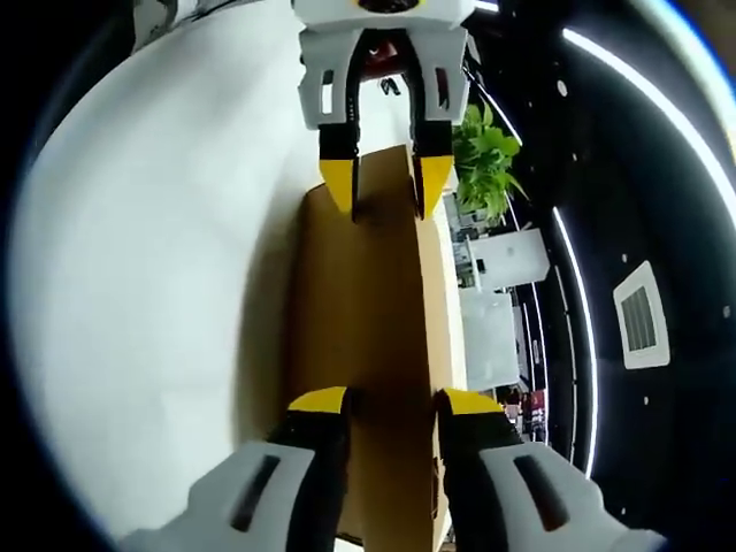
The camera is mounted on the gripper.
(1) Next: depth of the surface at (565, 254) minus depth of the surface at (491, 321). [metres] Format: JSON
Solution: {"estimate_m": 2.85}
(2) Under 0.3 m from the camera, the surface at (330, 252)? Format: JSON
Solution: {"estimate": true}
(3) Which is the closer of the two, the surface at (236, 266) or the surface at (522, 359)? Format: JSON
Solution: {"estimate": "surface at (236, 266)"}
